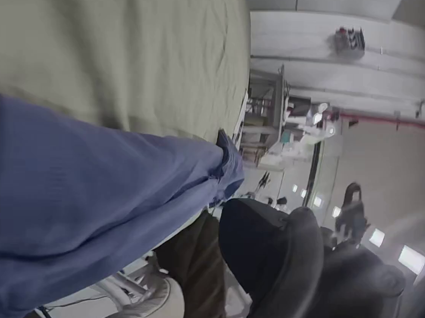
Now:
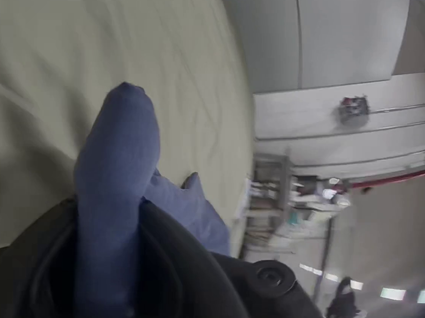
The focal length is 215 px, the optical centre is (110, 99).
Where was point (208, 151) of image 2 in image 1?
[217, 58]
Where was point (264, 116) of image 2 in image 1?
[259, 33]
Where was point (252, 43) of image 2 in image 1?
out of view
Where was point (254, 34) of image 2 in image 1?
out of view
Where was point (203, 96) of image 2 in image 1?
out of view
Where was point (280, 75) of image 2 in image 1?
out of view
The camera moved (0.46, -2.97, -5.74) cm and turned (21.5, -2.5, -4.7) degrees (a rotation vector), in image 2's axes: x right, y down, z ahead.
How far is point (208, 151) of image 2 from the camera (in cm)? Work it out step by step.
Match in image 1: (217, 58)
Lens distortion: too large to triangulate
Depth by eye: about 37.0 cm
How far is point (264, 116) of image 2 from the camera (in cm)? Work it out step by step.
Match in image 1: (259, 33)
Lens distortion: too large to triangulate
Depth by eye: about 219.6 cm
